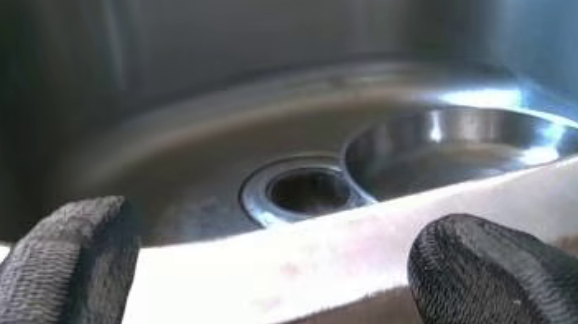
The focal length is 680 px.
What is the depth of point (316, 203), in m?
0.51
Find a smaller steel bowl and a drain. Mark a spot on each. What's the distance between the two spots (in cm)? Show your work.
Smaller steel bowl: at (427, 148), depth ≈ 51.9 cm
Drain: at (305, 186), depth ≈ 53.2 cm
Offset across the image ≈ 9.7 cm
Depth offset = 53.2 − 51.9 = 1.3 cm
Distance = √(offset across the image² + depth offset²) = √(9.7² + 1.3²) = 9.8 cm
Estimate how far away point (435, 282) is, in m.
0.10
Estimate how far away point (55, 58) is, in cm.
49.3
